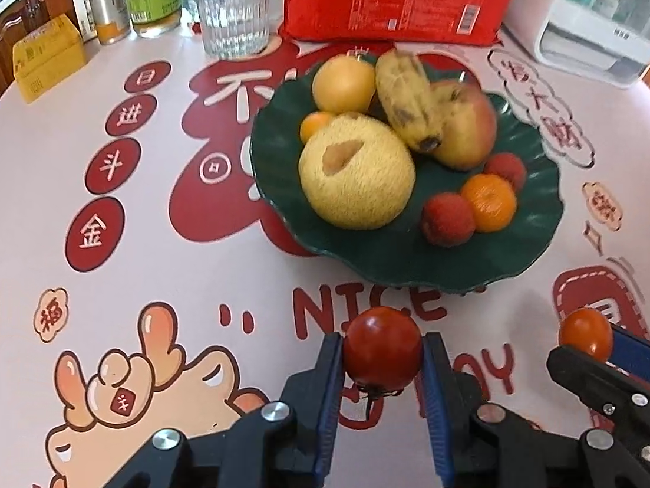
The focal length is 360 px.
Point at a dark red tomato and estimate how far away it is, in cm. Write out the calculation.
Position in the image: (383, 349)
Opposite edges: (382, 307), (382, 392)
Size in pixels = 392 - 307 = 85 px
True size ≈ 2.7 cm
Distance from the camera = focal length × true size / size in pixels = 360 × 2.7 / 85 = 11.4 cm
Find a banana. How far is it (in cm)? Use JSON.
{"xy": [406, 97], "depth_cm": 20.1}
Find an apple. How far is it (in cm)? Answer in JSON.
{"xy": [468, 139], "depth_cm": 23.2}
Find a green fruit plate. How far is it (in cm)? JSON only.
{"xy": [393, 256], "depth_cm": 21.7}
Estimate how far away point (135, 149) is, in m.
0.24
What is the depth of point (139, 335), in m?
0.18
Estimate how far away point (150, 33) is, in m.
0.34
